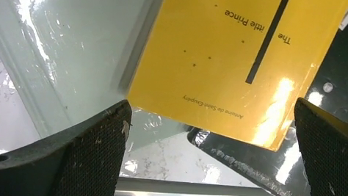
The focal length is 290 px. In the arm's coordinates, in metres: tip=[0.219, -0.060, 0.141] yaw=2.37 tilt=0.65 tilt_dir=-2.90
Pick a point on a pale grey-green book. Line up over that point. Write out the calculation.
Pale grey-green book: at (64, 23)
Where the gripper would land: (168, 56)
Error right in the picture ≈ -0.073 m
Error up in the picture ≈ 0.028 m
Picture right, in the arm's axes = (cos(yaw), sin(yaw)) = (cos(2.37), sin(2.37)) = (-0.717, 0.697)
Picture up, in the arm's axes = (-sin(yaw), cos(yaw)) = (-0.697, -0.717)
Move = error right · picture right + error up · picture up = -0.073 · (-0.717, 0.697) + 0.028 · (-0.697, -0.717) = (0.033, -0.071) m
Goal = tip + move = (0.219, -0.060) + (0.033, -0.071) = (0.252, -0.131) m
Length of the move = √(0.033² + (-0.071)²) = 0.078 m
Already lined up (within 0.02 m)? 0.078 ≥ 0.02, so no
